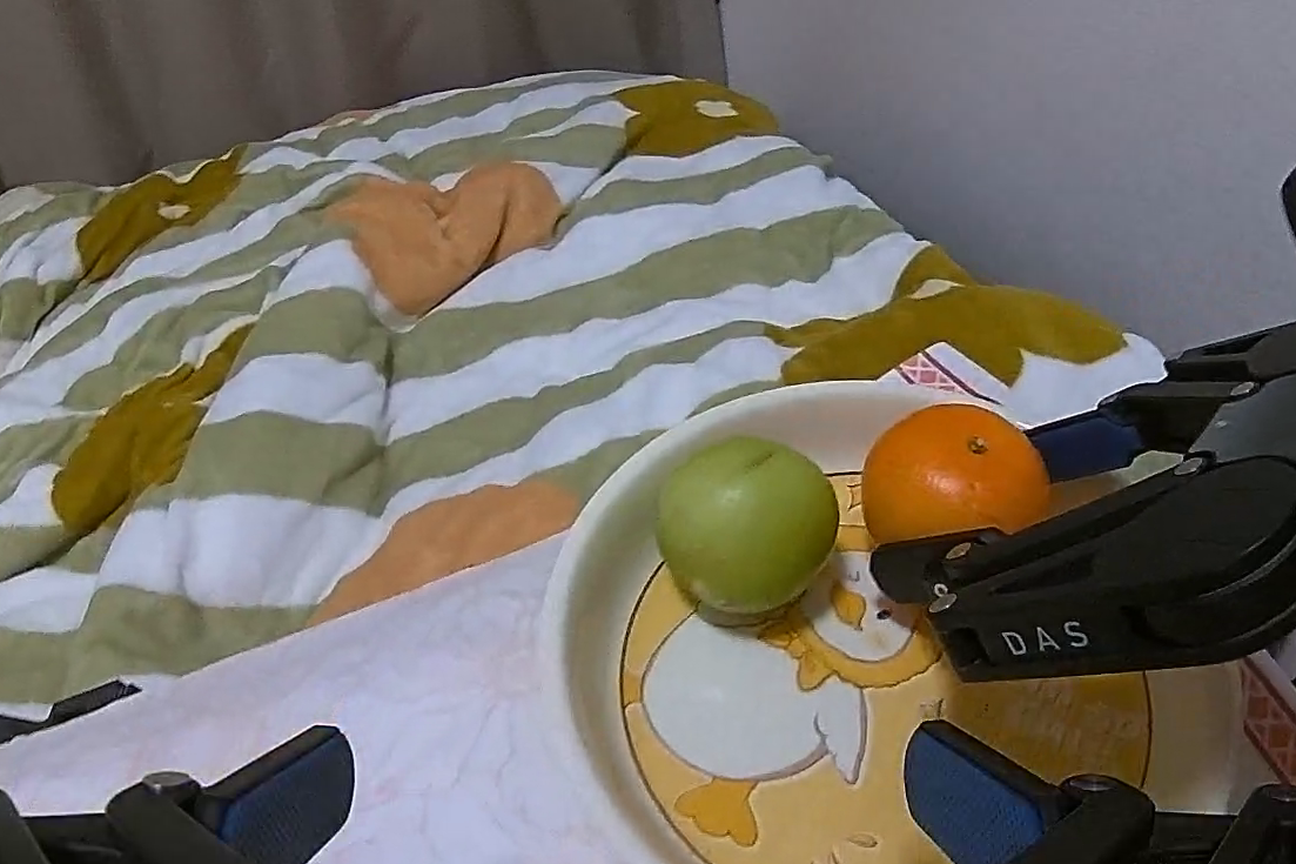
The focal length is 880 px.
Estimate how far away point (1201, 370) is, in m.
0.209
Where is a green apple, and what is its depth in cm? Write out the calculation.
Location: (745, 514)
Opposite edges: (671, 571), (826, 478)
Span in pixels = sqrt((826 - 671)**2 + (571 - 478)**2) = 181 px
Physical span ~ 5.1 cm
Distance from the camera = focal length * physical span / span in pixels = 880 * 5.1 / 181 = 24.8 cm
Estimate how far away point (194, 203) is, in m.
0.922
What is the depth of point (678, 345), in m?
0.634
